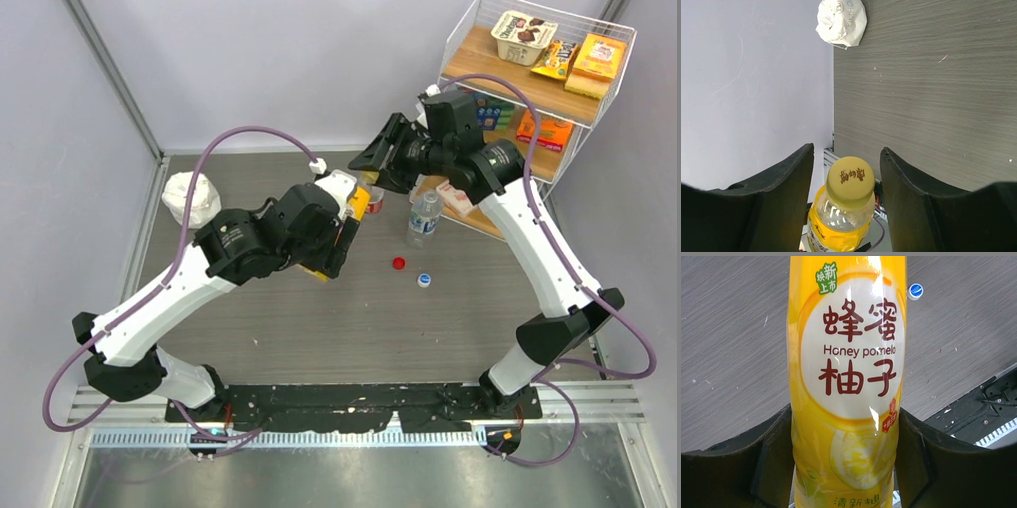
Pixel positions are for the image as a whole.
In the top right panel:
In camera coordinates, the spot at column 890, row 223 has a depth of 0.112 meters.
The camera is separated from the yellow cap at column 850, row 181 by 0.146 meters.
In camera coordinates, the spot at column 978, row 222 has a depth of 0.041 meters.
Along the camera's viewing axis, the spot at column 998, row 137 is 0.385 meters out.
In this image, the depth of the spot at column 923, row 122 is roughly 0.507 meters.
A string stretched from the yellow cap at column 850, row 181 to the spot at column 943, row 209 would measure 0.102 meters.
Relative to the camera, the spot at column 943, row 209 sits at a depth of 0.049 meters.
In this image, the depth of the spot at column 854, row 87 is roughly 0.697 meters.
